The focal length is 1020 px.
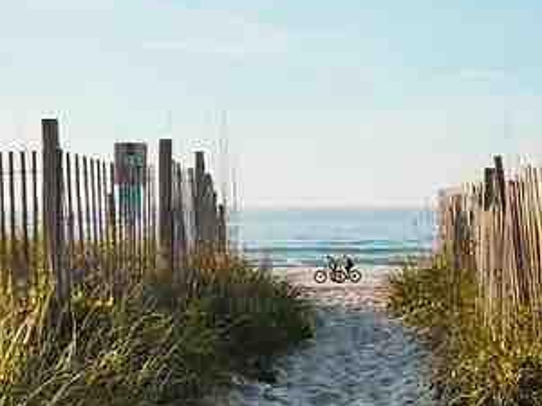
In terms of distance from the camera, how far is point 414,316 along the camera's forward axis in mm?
11160

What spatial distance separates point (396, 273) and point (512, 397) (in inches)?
368

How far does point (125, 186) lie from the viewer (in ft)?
27.1

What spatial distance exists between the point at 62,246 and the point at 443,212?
8.69m

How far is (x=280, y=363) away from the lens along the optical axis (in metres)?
8.86

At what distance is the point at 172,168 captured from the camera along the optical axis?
31.8ft

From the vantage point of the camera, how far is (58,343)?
18.7ft

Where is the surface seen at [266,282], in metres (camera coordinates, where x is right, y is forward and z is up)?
(-0.05, 11.05, -0.86)

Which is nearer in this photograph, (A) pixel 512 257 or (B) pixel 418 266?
(A) pixel 512 257

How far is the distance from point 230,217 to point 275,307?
2.83 metres

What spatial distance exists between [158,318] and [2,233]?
4.16 feet

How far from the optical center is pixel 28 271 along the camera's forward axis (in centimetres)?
662

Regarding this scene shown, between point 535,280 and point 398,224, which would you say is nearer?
point 535,280

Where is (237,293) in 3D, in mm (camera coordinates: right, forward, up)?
(-312, 9576, -850)

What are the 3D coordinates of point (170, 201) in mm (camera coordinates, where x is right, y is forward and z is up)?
(-920, 9511, 12)

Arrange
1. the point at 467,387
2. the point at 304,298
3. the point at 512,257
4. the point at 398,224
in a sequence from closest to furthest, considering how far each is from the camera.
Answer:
the point at 467,387 → the point at 512,257 → the point at 304,298 → the point at 398,224

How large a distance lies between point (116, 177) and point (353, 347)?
11.1 feet

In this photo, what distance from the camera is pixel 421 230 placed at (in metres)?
52.3

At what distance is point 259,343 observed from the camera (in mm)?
8876

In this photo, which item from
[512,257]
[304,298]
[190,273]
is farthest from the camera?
[304,298]

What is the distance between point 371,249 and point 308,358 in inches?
1135

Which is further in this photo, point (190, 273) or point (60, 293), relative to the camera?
point (190, 273)

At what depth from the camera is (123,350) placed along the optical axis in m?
5.49
